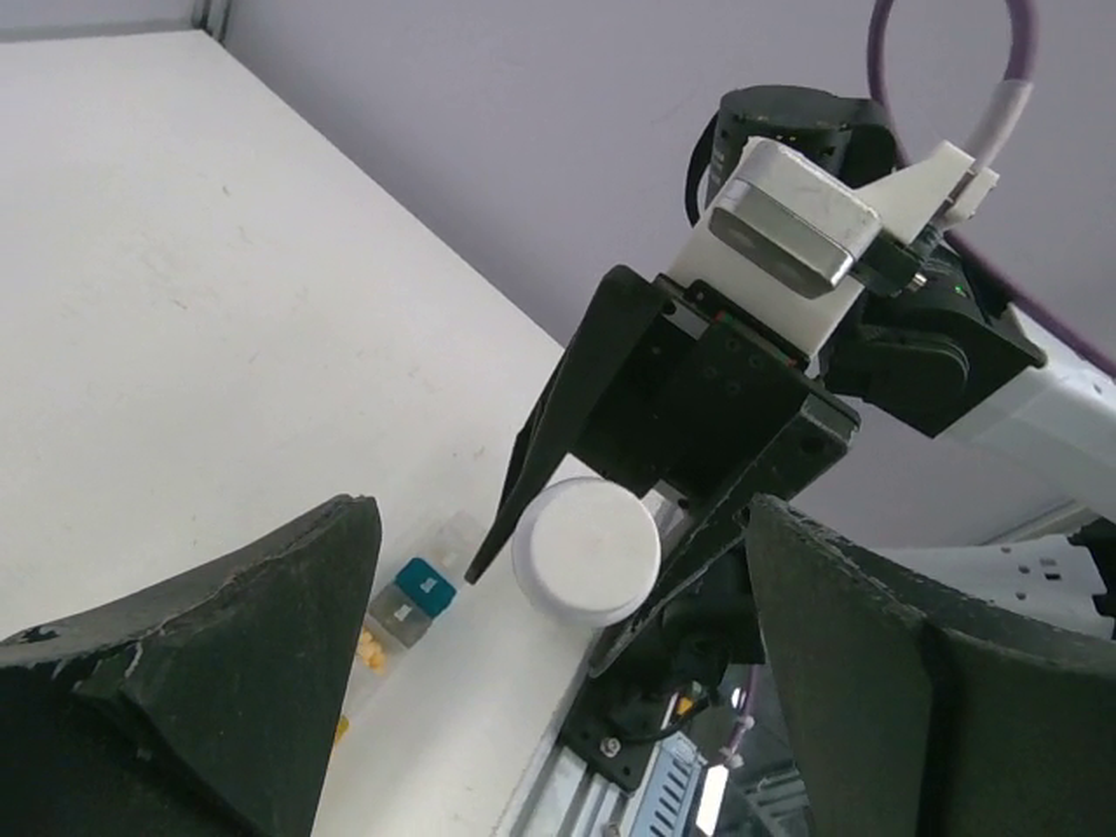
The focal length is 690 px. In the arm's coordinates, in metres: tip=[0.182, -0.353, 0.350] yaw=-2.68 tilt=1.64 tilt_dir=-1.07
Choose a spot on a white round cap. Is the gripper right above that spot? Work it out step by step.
White round cap: pixel (586, 550)
Going straight down, the gripper lands at: (230, 833)
Offset right in the picture ≈ 0.034 m
Offset up in the picture ≈ 0.024 m
Picture right, in the arm's axes = (cos(yaw), sin(yaw)) = (cos(-2.68), sin(-2.68)) = (-0.895, -0.445)
Picture up, in the arm's axes = (-sin(yaw), cos(yaw)) = (0.445, -0.895)
Move = offset right × picture right + offset up × picture up = 0.034 × (-0.895, -0.445) + 0.024 × (0.445, -0.895) = (-0.020, -0.037) m
Target = tip + move = (0.182, -0.353) + (-0.020, -0.037) = (0.162, -0.390) m
Distance to move = √((-0.020)² + (-0.037)²) = 0.042 m
Lined up (within 0.02 m)? 0.042 ≥ 0.02, so no
